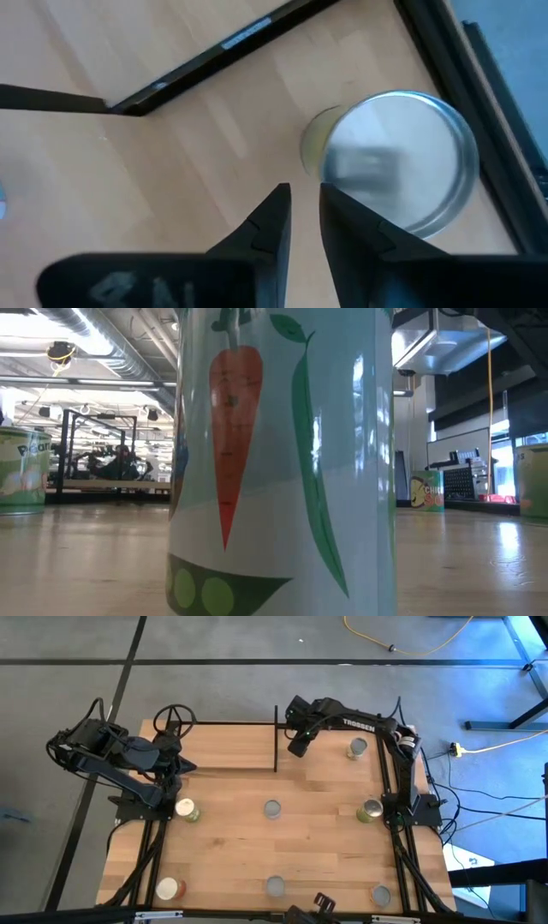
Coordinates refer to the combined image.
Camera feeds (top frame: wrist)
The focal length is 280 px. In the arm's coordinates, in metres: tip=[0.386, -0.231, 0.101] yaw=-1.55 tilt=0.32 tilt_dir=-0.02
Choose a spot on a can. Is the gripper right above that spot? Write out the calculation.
Can: at (398, 162)
Going straight down, the gripper lands at: (285, 169)
Gap right in the picture ≈ 0.042 m
Gap up in the picture ≈ 0.013 m
Picture right, in the arm's axes = (cos(yaw), sin(yaw)) = (cos(-1.55), sin(-1.55)) = (0.021, -1.000)
Picture up, in the arm's axes = (-sin(yaw), cos(yaw)) = (1.000, 0.021)
Move = gap right * picture right + gap up * picture up = 0.042 * (0.021, -1.000) + 0.013 * (1.000, 0.021) = (0.014, -0.042) m
New position = tip + move = (0.386, -0.231) + (0.014, -0.042) = (0.400, -0.273) m
Length of the move = sqrt(0.014^2 + (-0.042)^2) = 0.044 m
Lined up (within 0.02 m)? 0.044 >= 0.02, so no
